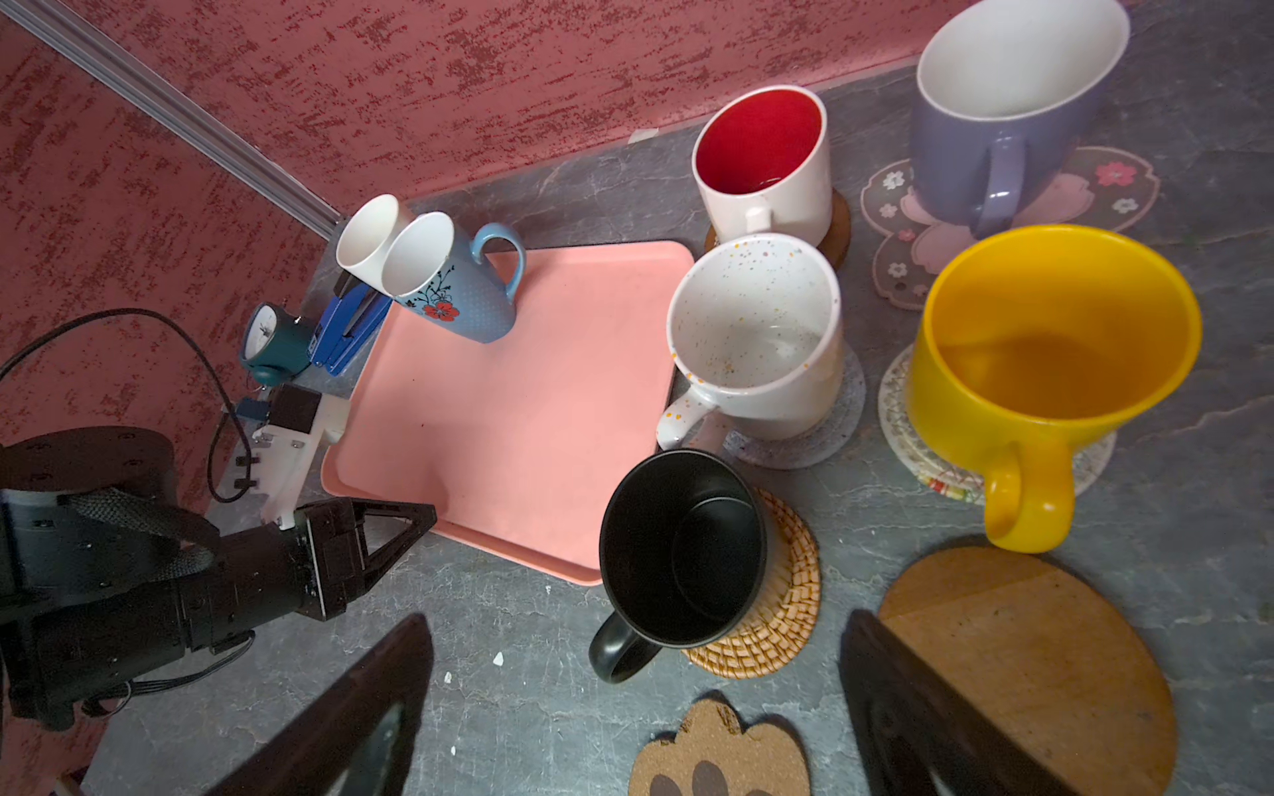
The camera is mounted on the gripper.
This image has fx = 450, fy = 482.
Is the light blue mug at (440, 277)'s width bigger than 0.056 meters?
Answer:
yes
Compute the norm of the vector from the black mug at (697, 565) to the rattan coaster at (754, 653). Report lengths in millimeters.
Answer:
About 54 millimeters, straight-line.
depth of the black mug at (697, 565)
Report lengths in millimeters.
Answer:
The depth is 283 millimeters.
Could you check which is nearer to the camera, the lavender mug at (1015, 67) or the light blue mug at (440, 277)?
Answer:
Looks like the lavender mug.
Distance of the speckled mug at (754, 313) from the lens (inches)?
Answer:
It's roughly 12.0 inches from the lens.
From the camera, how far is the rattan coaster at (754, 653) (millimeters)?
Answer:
Around 259 millimeters.
